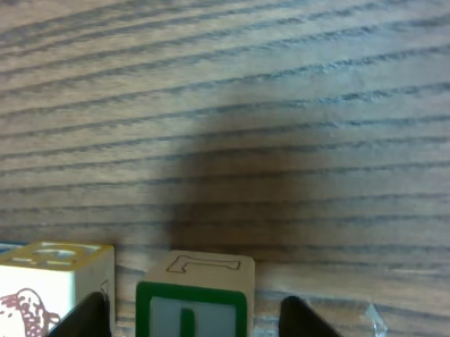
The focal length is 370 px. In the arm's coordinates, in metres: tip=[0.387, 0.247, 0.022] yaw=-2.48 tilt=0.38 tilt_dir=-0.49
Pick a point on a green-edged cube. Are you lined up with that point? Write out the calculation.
Green-edged cube: pixel (193, 321)
Spot straight below the gripper: (203, 314)
Error right in the picture ≈ -0.002 m
Error up in the picture ≈ -0.001 m
Picture right, in the arm's axes = (cos(yaw), sin(yaw)) = (cos(-2.48), sin(-2.48)) = (-0.789, -0.614)
Picture up, in the arm's axes = (-sin(yaw), cos(yaw)) = (0.614, -0.789)
Move = error right · picture right + error up · picture up = -0.002 · (-0.789, -0.614) + (-0.001) · (0.614, -0.789) = (0.001, 0.002) m
New position = tip + move = (0.387, 0.247) + (0.001, 0.002) = (0.388, 0.249) m
Distance to move = √(0.001² + 0.002²) = 0.002 m
Lined up (within 0.02 m)? 0.002 < 0.02, so yes
